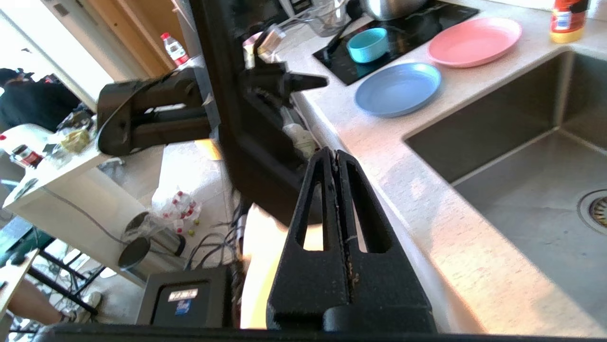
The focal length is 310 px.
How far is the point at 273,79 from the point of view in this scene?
0.574m

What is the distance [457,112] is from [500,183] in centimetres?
20.5

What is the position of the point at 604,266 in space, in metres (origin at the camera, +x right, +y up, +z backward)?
(0.526, -0.165, -0.525)

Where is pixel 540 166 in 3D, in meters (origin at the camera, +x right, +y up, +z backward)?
(0.544, 0.010, -0.688)

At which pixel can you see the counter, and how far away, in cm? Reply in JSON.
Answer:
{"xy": [418, 190], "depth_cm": 53.7}

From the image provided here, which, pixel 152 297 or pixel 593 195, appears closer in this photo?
pixel 152 297

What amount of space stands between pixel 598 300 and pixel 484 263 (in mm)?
269

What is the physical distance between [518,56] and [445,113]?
0.218m

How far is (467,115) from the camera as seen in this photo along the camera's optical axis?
658 mm

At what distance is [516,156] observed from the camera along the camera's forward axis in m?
0.727

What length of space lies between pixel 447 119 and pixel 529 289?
38.0 cm

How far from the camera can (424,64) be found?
740 mm

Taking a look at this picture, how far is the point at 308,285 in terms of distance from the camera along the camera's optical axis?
0.070 metres

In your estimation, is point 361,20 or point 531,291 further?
point 361,20

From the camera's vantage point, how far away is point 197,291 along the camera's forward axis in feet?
1.576

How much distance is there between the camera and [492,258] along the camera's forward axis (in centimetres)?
41.3

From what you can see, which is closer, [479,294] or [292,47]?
[479,294]

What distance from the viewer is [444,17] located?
2.991 ft
